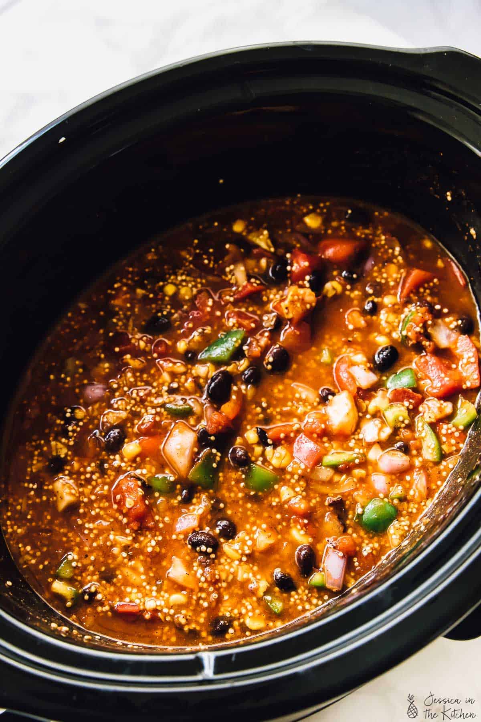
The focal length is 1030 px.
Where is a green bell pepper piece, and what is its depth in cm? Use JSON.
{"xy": [223, 346], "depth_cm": 50.2}
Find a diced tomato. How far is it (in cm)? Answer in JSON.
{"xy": [132, 501], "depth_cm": 48.0}
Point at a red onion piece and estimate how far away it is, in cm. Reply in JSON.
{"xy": [334, 568], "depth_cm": 46.7}
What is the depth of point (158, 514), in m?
0.483
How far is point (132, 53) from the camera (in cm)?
55.0
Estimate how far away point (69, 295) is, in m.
0.512
